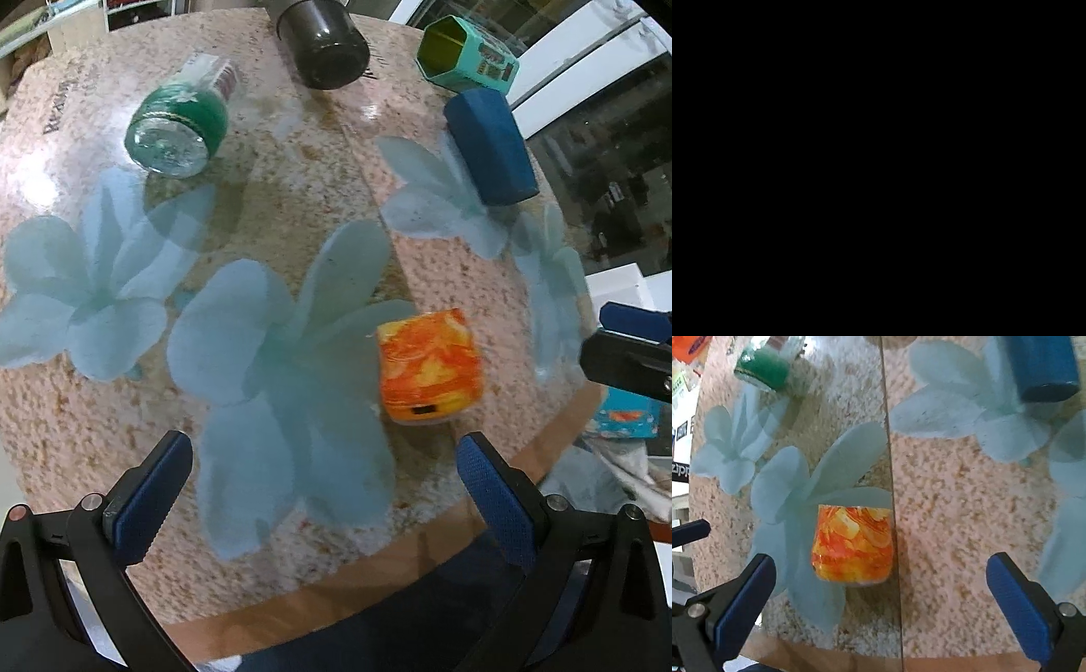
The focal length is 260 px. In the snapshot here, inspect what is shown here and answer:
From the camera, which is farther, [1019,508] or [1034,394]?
[1019,508]

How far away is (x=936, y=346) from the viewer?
22.6 centimetres

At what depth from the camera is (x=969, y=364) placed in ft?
0.712

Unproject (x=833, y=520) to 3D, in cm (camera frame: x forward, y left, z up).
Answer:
(18.5, 3.2, -1.2)

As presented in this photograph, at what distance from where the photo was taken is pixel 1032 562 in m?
0.200

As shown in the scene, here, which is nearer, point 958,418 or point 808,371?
point 958,418

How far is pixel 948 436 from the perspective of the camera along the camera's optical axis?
0.224 metres

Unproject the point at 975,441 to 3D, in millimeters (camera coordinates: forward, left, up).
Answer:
(217, -87, 55)

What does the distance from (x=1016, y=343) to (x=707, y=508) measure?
1.379 ft

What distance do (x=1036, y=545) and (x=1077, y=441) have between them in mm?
106

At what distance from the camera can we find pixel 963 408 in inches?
8.65

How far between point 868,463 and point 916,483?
2.00 inches

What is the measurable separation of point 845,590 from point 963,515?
13.6 centimetres

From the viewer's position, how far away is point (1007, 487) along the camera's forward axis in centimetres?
20.9

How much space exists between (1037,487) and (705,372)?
517mm

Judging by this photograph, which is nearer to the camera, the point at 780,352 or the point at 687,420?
the point at 780,352

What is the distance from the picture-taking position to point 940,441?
226 mm

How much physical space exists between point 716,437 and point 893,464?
0.266 metres

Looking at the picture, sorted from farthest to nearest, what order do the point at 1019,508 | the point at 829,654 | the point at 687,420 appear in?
the point at 687,420, the point at 829,654, the point at 1019,508

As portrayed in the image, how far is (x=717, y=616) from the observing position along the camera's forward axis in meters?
0.067

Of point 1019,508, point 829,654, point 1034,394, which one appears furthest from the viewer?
point 829,654

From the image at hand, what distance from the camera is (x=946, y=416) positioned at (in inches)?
8.83

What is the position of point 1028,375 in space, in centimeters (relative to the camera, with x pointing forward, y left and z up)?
(16.2, -12.0, 10.0)
